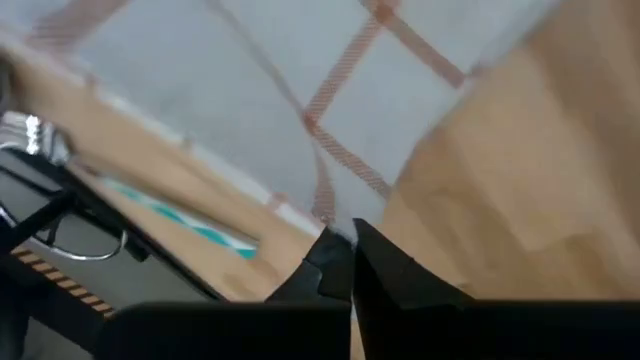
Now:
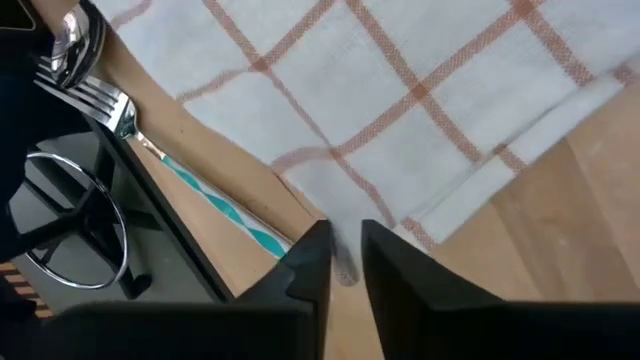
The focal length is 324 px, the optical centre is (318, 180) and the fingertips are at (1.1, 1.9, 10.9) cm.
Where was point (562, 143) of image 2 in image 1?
[439, 130]
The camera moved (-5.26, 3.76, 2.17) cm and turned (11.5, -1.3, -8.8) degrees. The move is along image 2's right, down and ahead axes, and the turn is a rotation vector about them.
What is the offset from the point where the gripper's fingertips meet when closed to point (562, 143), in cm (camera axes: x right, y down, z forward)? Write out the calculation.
Match in image 1: (439, 130)
Lens distortion: small
With the camera's turn undone = (439, 130) rotated by (-11.5, 1.3, 8.8) degrees = (448, 215)
Shift in x = 448 - 562 = -114 px
Pixels from centre = 448 - 318 = 130 px
Depth = (focal length * move right - pixels from centre * move ahead) / shift = (324 * (-5.26) - 130 * 2.17) / (-114) = (-1704.24 - 282.1) / (-114) = -1986.34 / (-114) = 17.4 cm
Right of the camera ~ 13.3 cm
Down from the camera ~ -2.0 cm
From the fingertips = (right, down, depth) - fingertips = (13.3, -2.0, 17.4) - (1.1, 1.9, 10.9) = (12.2, -3.9, 6.5) cm
Between the fingers? no
